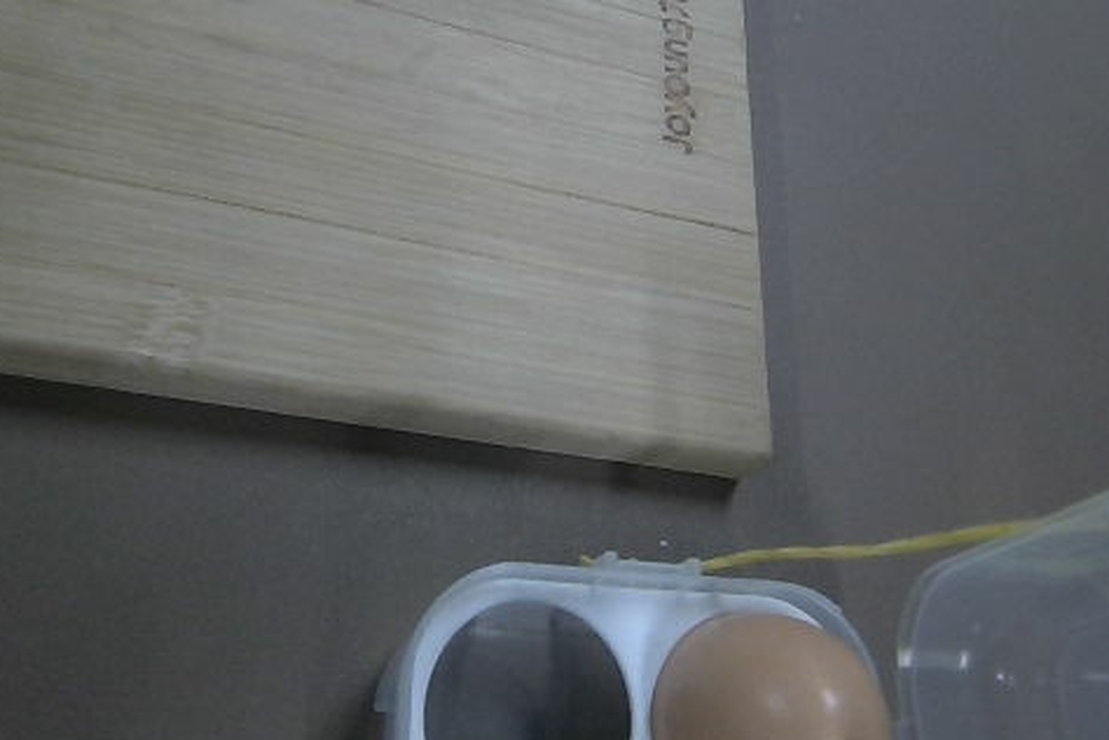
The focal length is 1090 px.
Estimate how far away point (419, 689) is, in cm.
20.0
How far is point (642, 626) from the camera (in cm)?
22.0
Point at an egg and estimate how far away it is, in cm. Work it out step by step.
Location: (766, 713)
Opposite edges: (651, 718), (887, 718)
Span in pixels = 887 - 651 = 236 px
True span: about 4.4 cm
Distance from the camera = focal length * true span / span in pixels = 1090 * 4.4 / 236 = 20.3 cm
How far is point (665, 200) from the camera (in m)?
0.29
